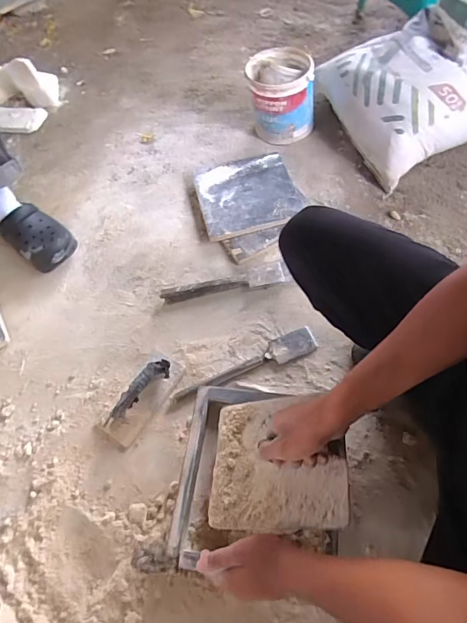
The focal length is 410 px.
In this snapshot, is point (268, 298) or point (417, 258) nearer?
point (417, 258)

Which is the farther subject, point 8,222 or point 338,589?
point 8,222

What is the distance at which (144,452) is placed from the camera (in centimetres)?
82.4

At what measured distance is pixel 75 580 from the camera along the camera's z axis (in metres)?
0.742

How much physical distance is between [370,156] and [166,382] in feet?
2.429

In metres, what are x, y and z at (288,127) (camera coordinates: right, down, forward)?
(0.152, -0.510, 1.066)

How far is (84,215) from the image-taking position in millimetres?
1070

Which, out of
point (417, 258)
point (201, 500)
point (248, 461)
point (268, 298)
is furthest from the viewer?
point (268, 298)

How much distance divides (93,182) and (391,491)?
1011mm

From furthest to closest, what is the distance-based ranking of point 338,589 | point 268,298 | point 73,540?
point 268,298 > point 73,540 > point 338,589

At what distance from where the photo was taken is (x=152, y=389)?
852 millimetres

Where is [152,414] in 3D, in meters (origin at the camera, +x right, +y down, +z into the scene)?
(-0.153, 0.192, 0.842)

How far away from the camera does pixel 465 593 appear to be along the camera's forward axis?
321mm

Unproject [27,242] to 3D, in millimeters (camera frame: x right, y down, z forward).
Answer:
(-455, -161, 949)

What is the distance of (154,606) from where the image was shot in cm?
71.4

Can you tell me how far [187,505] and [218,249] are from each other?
1.769 ft

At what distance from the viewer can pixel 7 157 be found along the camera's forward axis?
86.1cm

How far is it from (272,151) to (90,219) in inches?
20.41

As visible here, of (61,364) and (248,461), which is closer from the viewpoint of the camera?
(248,461)

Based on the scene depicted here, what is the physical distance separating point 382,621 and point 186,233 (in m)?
0.825

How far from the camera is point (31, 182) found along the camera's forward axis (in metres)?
1.145

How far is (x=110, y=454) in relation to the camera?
0.829m

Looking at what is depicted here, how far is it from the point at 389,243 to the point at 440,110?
1.970 feet
